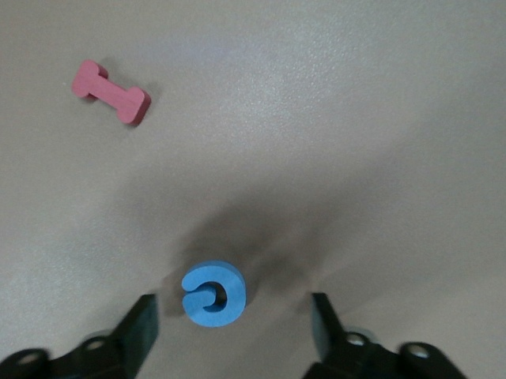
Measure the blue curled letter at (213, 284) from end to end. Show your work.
True span: about 3.2 cm
Edges: (213, 260), (213, 326)
Span in the image = 326 - 260 = 66 px
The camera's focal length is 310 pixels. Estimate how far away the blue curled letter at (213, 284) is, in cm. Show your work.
Distance from the camera = focal length * true span / span in the image = 310 * 3.2 / 66 = 15.0 cm
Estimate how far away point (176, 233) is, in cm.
14.9
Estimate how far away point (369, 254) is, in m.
0.15
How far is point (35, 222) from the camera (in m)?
0.15
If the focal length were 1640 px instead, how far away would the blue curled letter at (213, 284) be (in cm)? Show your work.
Distance from the camera = focal length * true span / span in the image = 1640 * 3.2 / 66 = 79.5 cm
